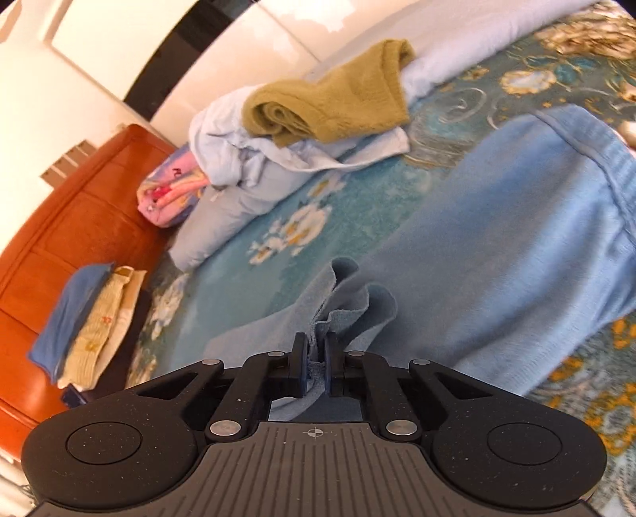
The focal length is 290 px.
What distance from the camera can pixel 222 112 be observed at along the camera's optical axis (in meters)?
0.475

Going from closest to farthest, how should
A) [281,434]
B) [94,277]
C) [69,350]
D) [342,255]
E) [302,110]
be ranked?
[281,434] → [342,255] → [302,110] → [69,350] → [94,277]

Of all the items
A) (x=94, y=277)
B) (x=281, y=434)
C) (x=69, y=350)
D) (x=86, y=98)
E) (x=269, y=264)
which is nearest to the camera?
(x=281, y=434)

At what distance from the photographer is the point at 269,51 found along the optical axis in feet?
4.448

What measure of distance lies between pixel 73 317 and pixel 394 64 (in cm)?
92.7

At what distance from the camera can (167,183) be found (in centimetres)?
109.1

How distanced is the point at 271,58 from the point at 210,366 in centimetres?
183.7

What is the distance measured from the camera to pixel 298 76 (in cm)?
147.6

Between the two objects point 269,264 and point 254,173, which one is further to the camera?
point 254,173

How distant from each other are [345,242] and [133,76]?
2052mm

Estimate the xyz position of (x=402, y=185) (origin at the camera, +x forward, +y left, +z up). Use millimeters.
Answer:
(296, -93, 93)

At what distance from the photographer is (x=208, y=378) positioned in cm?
7.9

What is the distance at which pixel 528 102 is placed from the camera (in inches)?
8.34

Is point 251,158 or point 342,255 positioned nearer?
point 342,255

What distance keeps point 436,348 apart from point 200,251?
1.842 feet

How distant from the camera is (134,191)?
1.182m

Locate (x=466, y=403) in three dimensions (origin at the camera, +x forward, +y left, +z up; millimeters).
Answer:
(62, -38, -32)

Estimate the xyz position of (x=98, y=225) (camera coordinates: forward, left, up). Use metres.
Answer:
(0.968, 0.880, 0.192)

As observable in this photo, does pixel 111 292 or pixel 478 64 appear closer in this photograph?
pixel 478 64

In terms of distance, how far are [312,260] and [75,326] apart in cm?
71.4

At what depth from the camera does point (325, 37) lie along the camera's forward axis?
129.8 centimetres

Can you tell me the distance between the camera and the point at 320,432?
57mm

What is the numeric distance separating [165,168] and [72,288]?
2.061 feet
